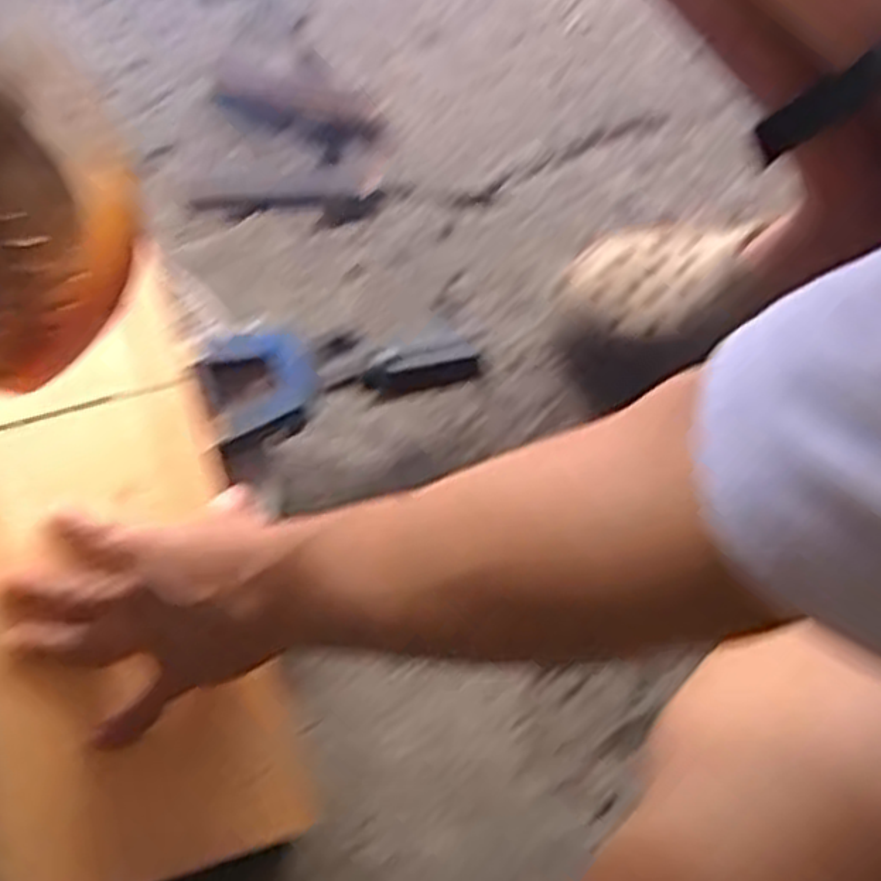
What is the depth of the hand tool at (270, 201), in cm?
80.7
